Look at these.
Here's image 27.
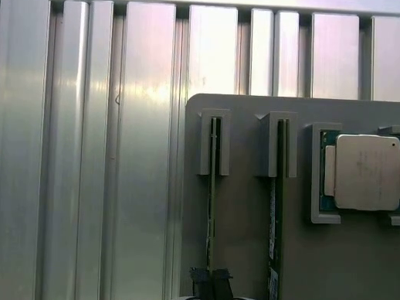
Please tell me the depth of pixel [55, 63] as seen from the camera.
0.193 meters
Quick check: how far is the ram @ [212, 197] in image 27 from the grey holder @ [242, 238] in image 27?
0.037 meters
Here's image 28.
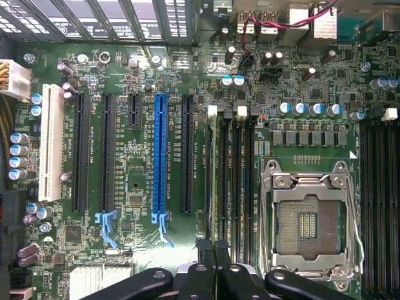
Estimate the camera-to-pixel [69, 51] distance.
0.204 meters
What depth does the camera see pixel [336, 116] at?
0.207 meters
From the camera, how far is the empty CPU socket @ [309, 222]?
0.200 meters
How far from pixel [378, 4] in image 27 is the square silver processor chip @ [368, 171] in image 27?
0.115 meters
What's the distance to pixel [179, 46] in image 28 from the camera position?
0.207 meters
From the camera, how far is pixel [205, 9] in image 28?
0.185 meters
